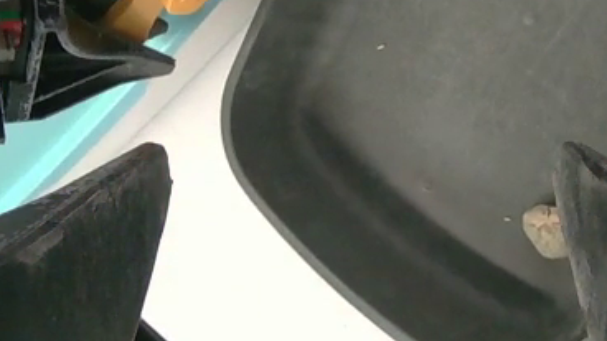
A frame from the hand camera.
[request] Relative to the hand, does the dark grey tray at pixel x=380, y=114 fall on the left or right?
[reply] Right
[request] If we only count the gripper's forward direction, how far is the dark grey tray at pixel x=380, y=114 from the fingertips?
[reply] 16.0 centimetres
